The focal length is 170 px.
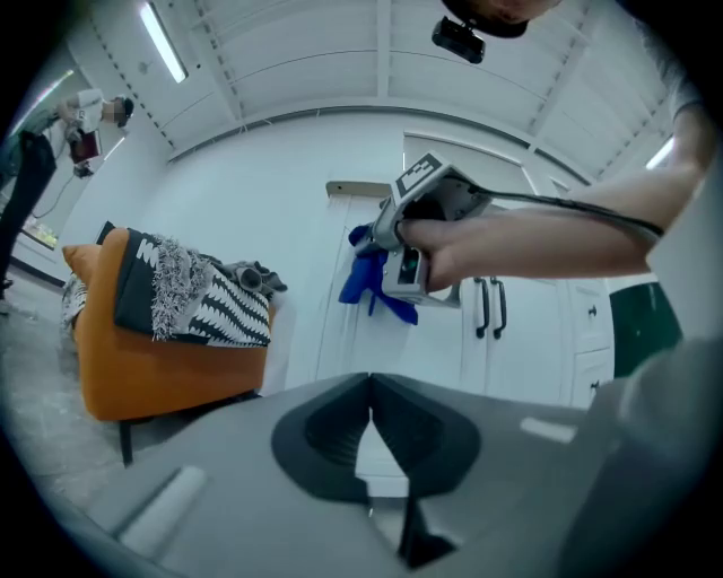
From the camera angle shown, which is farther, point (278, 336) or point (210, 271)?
point (278, 336)

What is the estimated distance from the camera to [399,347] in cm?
26.4

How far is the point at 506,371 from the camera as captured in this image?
241 millimetres

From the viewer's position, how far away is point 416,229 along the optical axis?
0.159 metres

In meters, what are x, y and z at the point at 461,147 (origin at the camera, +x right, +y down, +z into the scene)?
(1.066, -1.561, 1.400)

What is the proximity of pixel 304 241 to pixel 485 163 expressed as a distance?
197.0cm

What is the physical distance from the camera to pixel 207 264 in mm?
361

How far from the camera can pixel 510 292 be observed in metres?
0.287

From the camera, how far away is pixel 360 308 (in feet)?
0.928

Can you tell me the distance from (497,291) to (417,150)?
1745 mm

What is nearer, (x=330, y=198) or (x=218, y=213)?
(x=330, y=198)

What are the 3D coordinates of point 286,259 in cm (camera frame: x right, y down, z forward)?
(-42.4, -16.1, 86.8)

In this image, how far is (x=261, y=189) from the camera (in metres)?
1.065

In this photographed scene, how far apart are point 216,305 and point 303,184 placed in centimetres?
104.4

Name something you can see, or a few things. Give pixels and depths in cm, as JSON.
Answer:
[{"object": "cloth", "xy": [367, 278], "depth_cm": 23.4}]

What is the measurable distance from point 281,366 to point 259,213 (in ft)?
3.172

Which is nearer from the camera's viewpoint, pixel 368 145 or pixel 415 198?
pixel 415 198

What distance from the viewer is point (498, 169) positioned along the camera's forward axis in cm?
130.2
